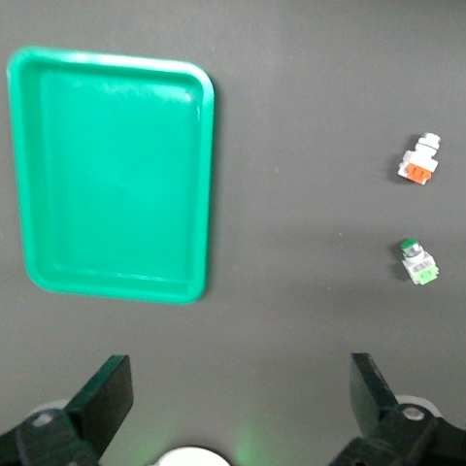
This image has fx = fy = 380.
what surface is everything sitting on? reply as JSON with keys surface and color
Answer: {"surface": "flat smooth surface", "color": "grey"}
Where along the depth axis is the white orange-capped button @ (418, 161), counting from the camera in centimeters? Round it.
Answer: 49 cm
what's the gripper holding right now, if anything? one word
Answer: nothing
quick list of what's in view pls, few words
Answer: green tray, two small white button-like parts, black gripper fingers, white round object at bottom edge
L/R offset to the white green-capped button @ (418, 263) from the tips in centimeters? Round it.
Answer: right: 23 cm
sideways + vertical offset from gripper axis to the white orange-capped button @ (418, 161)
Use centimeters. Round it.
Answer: right: 21 cm, up: 13 cm
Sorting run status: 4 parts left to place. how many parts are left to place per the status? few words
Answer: 4 parts left
